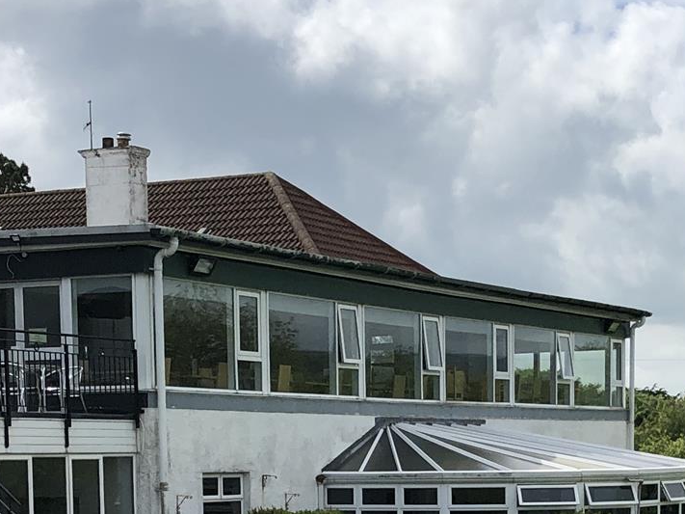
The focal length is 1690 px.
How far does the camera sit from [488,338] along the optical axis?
103ft

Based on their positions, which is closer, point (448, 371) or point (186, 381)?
point (186, 381)

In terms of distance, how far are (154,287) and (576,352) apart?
1513 centimetres

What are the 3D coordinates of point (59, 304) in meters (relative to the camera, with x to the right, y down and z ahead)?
(-3.80, 0.63, 22.49)

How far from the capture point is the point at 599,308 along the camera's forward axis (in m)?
35.0

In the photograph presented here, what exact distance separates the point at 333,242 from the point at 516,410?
197 inches

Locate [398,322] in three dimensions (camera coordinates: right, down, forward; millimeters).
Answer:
(932, 1100, 28284)

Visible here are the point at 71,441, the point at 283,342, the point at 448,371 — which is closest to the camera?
the point at 71,441

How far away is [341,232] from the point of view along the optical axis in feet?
104

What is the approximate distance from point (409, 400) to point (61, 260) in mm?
8175

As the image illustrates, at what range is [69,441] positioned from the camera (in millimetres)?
20774

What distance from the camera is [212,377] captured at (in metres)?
23.3

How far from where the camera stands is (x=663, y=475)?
26.4 m

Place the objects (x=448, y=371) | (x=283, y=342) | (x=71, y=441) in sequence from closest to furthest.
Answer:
(x=71, y=441), (x=283, y=342), (x=448, y=371)

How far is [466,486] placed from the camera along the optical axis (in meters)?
25.1

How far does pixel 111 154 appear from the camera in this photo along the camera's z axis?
79.6ft

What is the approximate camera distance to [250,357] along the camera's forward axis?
949 inches

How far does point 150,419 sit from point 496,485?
5776 mm

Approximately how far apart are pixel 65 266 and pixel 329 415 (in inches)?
221

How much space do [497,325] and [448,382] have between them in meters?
2.38

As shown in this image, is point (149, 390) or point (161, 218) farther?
point (161, 218)

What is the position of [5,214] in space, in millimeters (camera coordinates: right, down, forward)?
(-6777, -854, 33704)
